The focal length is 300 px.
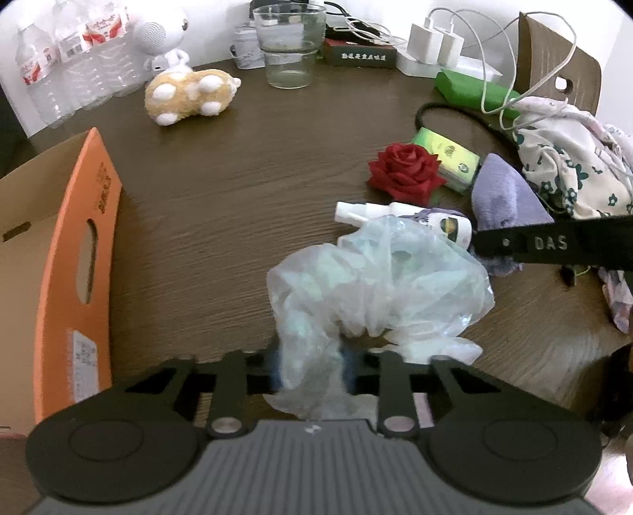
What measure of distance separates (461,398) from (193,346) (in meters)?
0.156

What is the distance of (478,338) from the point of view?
0.177 meters

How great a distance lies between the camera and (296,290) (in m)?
0.131

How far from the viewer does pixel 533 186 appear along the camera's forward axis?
24.5 cm

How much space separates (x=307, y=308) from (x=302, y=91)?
31.1 centimetres

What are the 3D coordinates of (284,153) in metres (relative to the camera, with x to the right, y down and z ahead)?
(-0.028, -0.105, 0.261)

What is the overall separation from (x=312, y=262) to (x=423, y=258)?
2.23 inches

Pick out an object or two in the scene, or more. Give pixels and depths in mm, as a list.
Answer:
- plastic bag (375, 285): 134 mm
- orange box (74, 285): 134 mm

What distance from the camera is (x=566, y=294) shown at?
0.644 ft

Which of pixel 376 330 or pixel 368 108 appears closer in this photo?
pixel 376 330

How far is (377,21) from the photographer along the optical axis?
39.5 cm

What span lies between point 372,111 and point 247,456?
347 mm

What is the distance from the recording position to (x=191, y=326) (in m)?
0.177

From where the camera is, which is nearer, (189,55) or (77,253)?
(77,253)

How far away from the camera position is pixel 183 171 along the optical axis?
0.813 ft

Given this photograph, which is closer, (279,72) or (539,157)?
(539,157)

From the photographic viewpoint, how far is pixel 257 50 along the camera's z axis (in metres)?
0.342

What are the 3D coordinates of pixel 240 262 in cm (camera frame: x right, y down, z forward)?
(-5.1, -0.3, 20.1)
